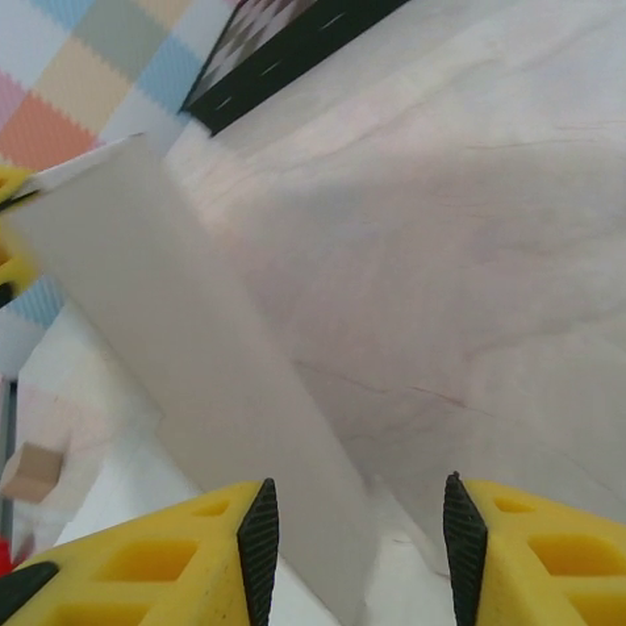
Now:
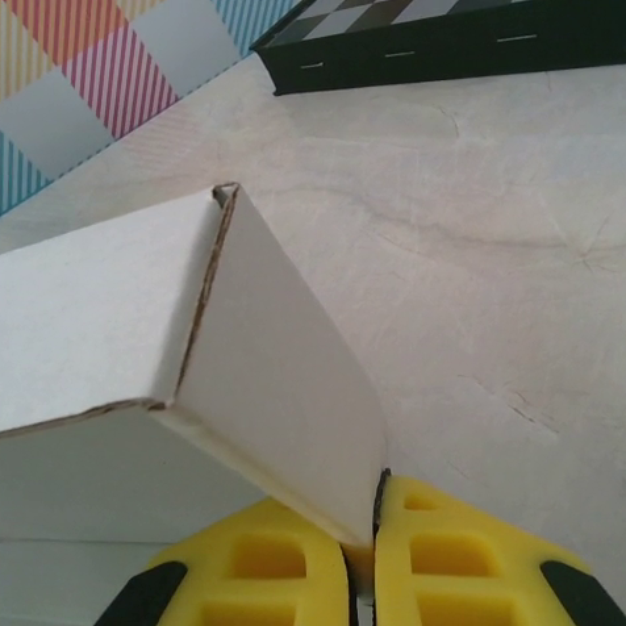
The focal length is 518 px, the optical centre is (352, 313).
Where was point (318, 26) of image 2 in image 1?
[217, 75]
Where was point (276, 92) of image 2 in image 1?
[212, 135]
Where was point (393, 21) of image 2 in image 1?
[256, 48]
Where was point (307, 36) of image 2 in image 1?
[211, 85]
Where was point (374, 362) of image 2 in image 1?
[292, 245]
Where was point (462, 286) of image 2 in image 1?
[330, 180]
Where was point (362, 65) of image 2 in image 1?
[253, 87]
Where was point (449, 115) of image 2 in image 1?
[313, 90]
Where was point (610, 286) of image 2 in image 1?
[401, 134]
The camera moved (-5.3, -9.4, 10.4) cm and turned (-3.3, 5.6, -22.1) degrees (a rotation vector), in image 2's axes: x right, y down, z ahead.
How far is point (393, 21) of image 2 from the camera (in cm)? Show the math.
In image 1: (256, 48)
Lens distortion: small
Without the rotation = (256, 48) rotated by (3.3, -5.6, 22.1) degrees = (319, -22)
Shift in x = 319 - 393 = -74 px
Pixels from centre = 319 - 352 = -33 px
Depth = (focal length * move right - pixels from centre * move ahead) / shift = (518 * (-5.3) - (-33) * 10.4) / (-74) = (-2745.4 - (-343.2)) / (-74) = -2402.2 / (-74) = 32.5 cm
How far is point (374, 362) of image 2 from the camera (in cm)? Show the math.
In image 1: (292, 245)
Lens distortion: small
Without the rotation = (292, 245) rotated by (3.3, -5.6, 22.1) degrees = (277, 186)
Shift in y = 186 - 362 = -176 px
Pixels from centre = 186 - 313 = -127 px
Depth = (focal length * move down - pixels from centre * move ahead) / shift = (518 * (-9.4) - (-127) * 10.4) / (-176) = (-4869.2 - (-1320.8)) / (-176) = -3548.4 / (-176) = 20.2 cm
